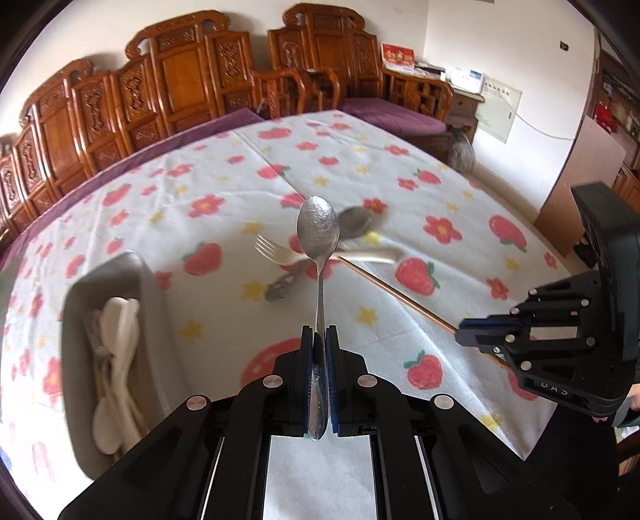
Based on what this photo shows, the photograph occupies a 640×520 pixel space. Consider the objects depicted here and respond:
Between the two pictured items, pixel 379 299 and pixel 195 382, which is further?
pixel 379 299

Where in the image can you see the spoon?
(318, 240)

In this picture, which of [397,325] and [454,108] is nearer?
[397,325]

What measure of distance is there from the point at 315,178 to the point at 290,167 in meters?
0.055

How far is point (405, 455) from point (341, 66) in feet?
5.165

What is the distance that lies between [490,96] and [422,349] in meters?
1.801

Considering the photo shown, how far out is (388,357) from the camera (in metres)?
0.197

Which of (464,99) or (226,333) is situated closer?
(226,333)

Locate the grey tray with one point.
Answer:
[76, 304]

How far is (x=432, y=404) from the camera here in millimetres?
66

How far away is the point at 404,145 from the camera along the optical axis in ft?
1.557

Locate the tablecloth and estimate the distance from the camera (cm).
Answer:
[224,312], 22.0 cm

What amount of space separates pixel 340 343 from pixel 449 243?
0.195 m

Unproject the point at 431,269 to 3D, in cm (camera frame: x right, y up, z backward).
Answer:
(12.5, 0.3, -25.6)

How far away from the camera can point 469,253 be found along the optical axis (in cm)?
27.4

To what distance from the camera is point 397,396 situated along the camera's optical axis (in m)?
0.071

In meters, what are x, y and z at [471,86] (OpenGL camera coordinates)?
(1.016, 1.243, -1.051)

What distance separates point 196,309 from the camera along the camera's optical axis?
221 millimetres

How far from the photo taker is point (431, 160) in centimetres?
43.4

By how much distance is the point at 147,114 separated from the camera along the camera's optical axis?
74.6 centimetres
